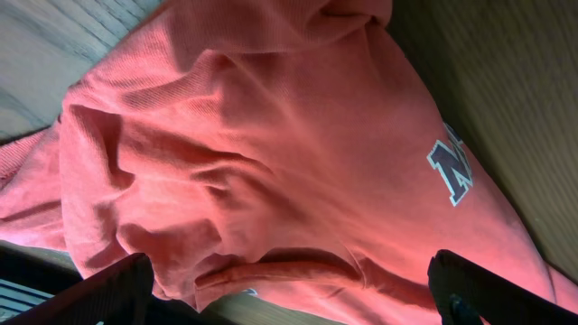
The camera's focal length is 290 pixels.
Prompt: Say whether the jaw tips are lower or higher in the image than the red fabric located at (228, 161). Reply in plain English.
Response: In the image, the jaw tips appear lower than the red fabric located at (228, 161).

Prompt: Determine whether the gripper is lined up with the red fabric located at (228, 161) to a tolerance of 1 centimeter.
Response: nope

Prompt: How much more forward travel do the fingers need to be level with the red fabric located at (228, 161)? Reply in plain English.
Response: The axial distance from the jaws to the red fabric located at (228, 161) is 6.5 centimeters.

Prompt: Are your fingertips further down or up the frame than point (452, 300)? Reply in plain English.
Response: In the frame, the fingertips appear further up.

